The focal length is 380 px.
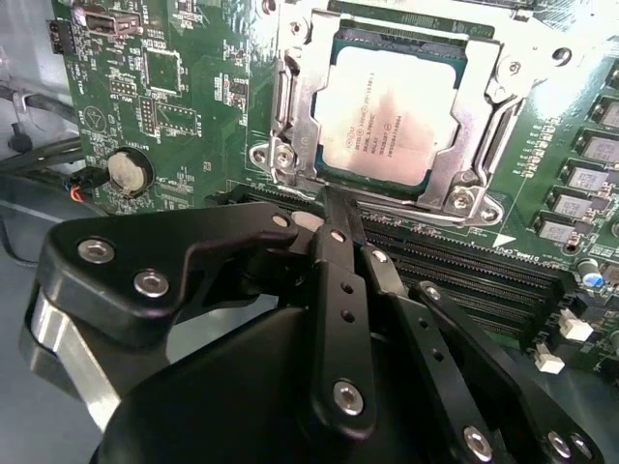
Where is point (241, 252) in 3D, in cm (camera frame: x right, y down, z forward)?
(-1.8, 0.6, 10.1)

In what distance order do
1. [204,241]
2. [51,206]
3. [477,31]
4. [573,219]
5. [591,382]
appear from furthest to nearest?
[51,206]
[591,382]
[573,219]
[477,31]
[204,241]

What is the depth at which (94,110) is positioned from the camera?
17.8 centimetres

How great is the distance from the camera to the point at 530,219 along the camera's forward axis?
14.2 cm

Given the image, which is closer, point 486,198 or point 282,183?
point 486,198

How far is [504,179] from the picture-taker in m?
0.138

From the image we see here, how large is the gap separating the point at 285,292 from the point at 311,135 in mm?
63

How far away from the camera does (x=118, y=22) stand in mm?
140

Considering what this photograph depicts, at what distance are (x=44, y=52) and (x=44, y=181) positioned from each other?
82 millimetres

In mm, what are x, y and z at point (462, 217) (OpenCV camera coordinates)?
(59, -5, 146)

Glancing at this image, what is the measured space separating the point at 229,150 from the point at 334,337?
0.115 metres

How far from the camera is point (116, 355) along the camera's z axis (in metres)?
0.065

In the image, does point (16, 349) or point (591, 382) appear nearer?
point (16, 349)

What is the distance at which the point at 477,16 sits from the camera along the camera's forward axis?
0.374 feet

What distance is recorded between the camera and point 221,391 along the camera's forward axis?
0.062 meters

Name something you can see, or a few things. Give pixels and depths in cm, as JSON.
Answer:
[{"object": "cpu", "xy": [392, 101], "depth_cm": 12.9}, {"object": "green motherboard", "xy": [184, 97], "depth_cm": 16.0}, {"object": "metal-framed socket", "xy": [290, 106], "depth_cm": 14.2}]

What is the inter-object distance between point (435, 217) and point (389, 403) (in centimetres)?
9.1

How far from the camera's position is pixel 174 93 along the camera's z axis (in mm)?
160
